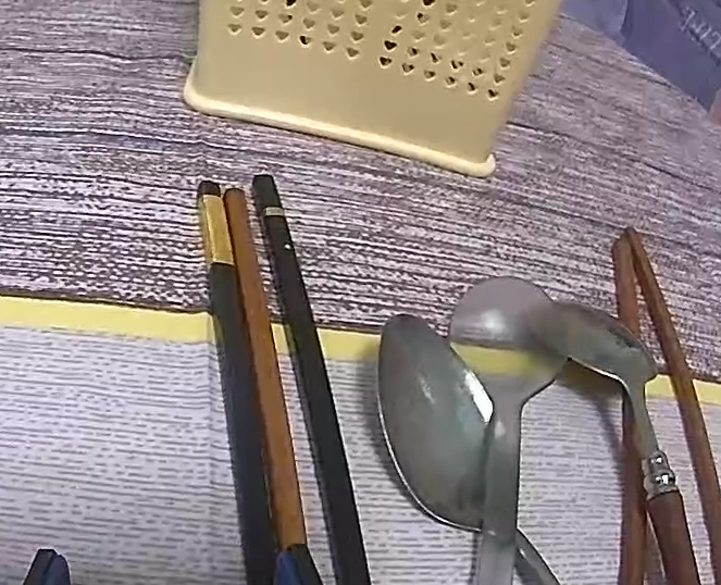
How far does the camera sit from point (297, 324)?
178mm

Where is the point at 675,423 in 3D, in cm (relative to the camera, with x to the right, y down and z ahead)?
(11.0, 3.9, 20.8)

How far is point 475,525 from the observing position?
150 millimetres

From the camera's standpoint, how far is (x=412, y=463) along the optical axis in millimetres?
150

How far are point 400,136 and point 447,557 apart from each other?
17.5 centimetres

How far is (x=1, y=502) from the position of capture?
0.118 meters

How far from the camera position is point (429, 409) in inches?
6.03

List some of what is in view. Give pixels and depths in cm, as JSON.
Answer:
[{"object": "wood-handled spoon", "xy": [608, 346], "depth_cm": 20.3}]

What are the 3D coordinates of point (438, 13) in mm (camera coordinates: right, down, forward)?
(34, -103, 233)

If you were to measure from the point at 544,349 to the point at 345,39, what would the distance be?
13.1 centimetres

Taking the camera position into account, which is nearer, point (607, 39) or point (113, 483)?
point (113, 483)

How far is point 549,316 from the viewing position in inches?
8.34

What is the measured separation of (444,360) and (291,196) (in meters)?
0.093

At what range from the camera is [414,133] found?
268 mm

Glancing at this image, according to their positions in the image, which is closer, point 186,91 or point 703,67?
point 186,91

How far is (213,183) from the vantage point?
21.1 centimetres

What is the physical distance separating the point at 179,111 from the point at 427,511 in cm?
18.0

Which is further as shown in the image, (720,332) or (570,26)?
(570,26)
